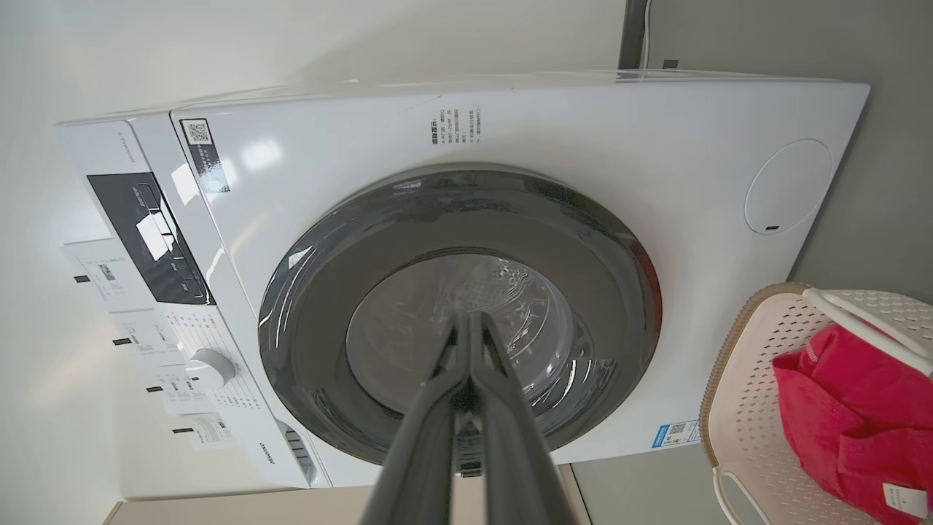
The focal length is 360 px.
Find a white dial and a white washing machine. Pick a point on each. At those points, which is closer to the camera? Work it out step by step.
White dial: at (208, 367), depth ≈ 47.8 cm
White washing machine: at (581, 203), depth ≈ 35.5 cm
Depths: 35.5 < 47.8
Closer to the camera: white washing machine
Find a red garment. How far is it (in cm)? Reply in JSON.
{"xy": [856, 398], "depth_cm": 35.9}
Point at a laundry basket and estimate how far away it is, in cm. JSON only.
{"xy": [789, 310], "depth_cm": 39.9}
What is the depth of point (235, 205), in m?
0.378
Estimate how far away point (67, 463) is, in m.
1.347
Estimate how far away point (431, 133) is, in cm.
34.7
